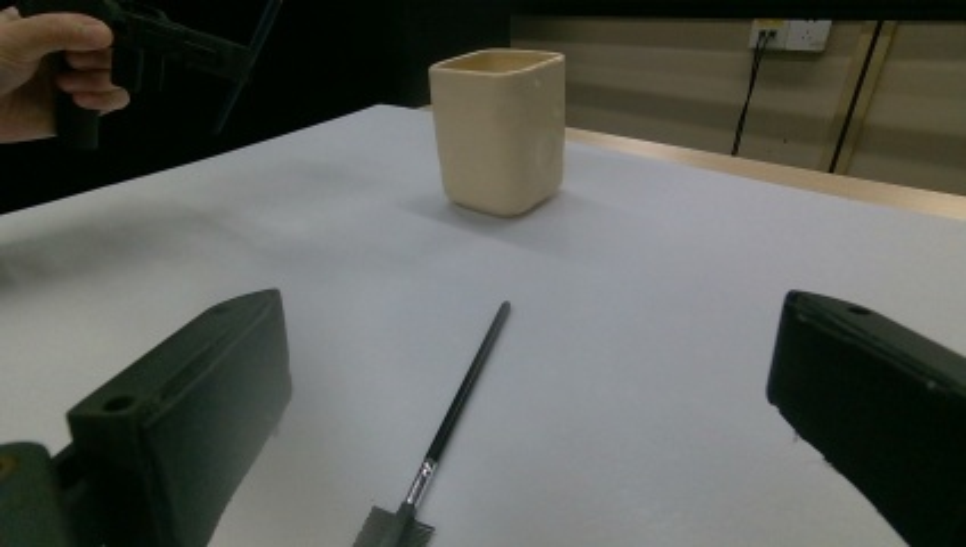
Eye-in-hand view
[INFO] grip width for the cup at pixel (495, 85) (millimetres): 98
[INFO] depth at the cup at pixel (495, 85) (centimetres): 32.8
